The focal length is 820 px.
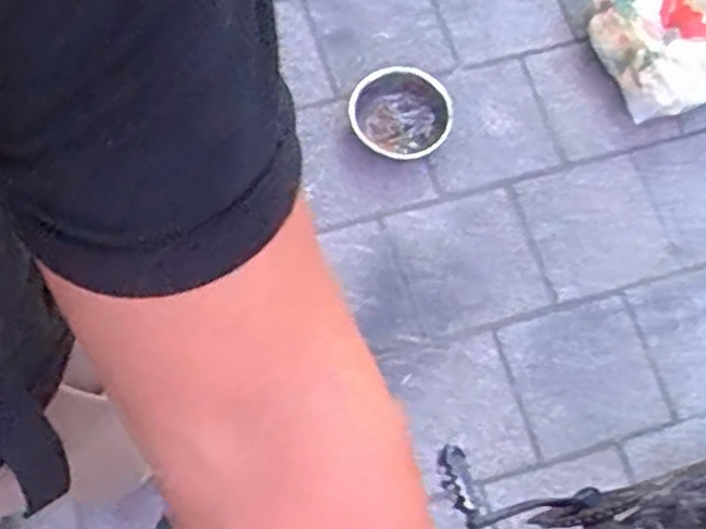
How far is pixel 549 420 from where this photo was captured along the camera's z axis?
54.32 inches

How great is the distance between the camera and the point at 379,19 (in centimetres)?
163.7

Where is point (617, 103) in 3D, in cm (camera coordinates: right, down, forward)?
(48.9, -29.7, 157.4)

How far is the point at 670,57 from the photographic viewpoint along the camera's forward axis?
1.526 metres

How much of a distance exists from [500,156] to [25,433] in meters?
1.246

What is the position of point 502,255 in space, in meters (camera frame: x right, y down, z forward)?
(0.267, -0.014, 1.496)

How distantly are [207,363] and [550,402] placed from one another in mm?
1230

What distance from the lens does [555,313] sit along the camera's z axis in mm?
1470

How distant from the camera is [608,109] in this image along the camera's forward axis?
1.587 meters

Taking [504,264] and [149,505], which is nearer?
[149,505]

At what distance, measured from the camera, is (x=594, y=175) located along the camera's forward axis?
5.120ft

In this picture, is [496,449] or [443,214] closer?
[496,449]

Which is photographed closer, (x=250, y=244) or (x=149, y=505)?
(x=250, y=244)

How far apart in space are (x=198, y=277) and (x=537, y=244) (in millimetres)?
1328

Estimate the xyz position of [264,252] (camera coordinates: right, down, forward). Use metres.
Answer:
(-0.025, -0.003, 0.229)

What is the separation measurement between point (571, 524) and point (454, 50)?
93.6 centimetres

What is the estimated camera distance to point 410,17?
1646mm

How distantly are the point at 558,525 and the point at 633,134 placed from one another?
826 mm

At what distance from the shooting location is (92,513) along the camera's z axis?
125.4cm

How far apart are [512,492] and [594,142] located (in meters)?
0.683

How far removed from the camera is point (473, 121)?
158.7 centimetres

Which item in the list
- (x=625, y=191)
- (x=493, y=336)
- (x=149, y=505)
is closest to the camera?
(x=149, y=505)

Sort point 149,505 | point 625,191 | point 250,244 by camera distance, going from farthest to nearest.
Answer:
1. point 625,191
2. point 149,505
3. point 250,244
